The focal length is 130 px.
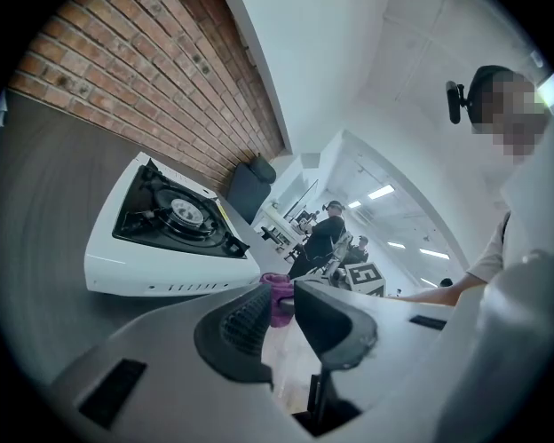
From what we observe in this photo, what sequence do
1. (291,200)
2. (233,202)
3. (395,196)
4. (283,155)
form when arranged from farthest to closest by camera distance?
(395,196) > (291,200) > (283,155) > (233,202)

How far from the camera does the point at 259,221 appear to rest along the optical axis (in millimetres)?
1661

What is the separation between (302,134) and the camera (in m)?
1.172

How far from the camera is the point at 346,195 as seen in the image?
189.20 inches

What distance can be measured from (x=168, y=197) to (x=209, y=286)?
0.174 m

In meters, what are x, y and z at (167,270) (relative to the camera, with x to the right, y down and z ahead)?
(-0.121, 0.055, 0.121)

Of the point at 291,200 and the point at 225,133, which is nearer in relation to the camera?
the point at 225,133

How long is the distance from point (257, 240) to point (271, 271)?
191mm

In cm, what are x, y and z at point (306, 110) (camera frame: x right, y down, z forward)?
(24.6, -93.7, 91.7)

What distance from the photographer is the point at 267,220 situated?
5.172 ft

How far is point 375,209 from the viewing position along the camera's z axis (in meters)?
4.224

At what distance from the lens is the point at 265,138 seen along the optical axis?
41.20 inches

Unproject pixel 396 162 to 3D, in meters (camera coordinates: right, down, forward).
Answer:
(1.400, -0.691, 1.171)

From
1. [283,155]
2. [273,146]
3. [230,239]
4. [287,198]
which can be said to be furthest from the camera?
[287,198]

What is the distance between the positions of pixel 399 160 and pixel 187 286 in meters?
2.036

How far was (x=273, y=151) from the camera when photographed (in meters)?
1.280

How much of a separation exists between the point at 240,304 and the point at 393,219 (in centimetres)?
552.4

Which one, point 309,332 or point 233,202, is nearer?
point 309,332

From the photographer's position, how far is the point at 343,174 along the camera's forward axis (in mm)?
3994

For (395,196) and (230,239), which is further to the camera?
(395,196)

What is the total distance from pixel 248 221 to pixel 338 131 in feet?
4.673

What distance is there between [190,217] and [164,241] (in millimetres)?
105

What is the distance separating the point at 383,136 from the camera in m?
1.200
